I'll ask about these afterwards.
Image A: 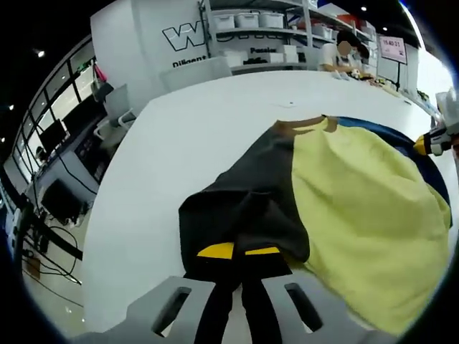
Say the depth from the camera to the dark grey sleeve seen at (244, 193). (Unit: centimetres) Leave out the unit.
13.4
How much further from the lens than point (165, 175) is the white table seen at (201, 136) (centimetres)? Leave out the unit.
6.6
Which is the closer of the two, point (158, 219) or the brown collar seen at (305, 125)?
point (158, 219)
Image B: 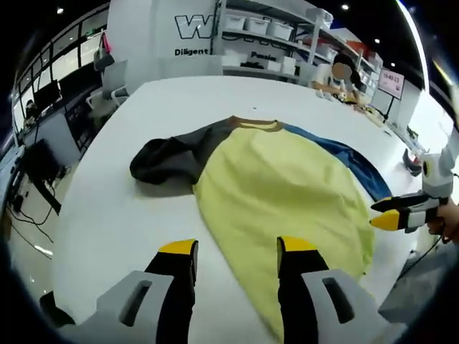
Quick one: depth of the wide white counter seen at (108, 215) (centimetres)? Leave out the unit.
15.8
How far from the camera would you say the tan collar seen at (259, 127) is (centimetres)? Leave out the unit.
34.8
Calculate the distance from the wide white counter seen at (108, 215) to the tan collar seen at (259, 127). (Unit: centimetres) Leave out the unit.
35.3
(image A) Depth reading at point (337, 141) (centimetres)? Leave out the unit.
18.9
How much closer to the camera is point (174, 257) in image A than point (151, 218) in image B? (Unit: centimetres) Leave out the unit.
4.3
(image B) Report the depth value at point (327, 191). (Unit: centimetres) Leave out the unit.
17.5
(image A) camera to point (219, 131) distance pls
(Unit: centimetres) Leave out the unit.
28.7
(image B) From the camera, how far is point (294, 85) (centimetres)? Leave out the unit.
94.3
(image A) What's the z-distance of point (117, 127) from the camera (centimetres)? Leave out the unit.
148.6
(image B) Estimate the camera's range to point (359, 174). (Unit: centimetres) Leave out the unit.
27.6
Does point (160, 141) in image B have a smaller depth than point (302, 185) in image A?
No.
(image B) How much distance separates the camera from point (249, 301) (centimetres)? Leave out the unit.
11.5
